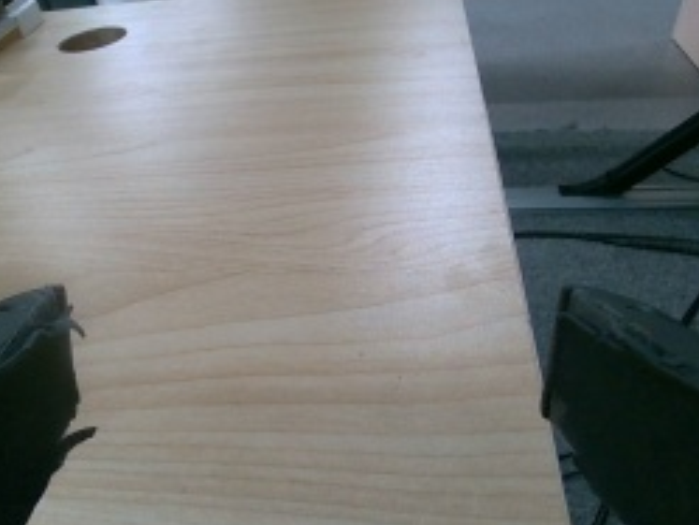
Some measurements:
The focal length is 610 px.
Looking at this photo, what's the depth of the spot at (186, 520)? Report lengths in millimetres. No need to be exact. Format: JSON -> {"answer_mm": 129}
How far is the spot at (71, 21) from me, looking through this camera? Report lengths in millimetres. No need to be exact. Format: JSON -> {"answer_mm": 458}
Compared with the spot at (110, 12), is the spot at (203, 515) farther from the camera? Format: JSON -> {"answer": false}
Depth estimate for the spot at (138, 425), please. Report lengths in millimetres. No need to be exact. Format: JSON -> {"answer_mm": 150}
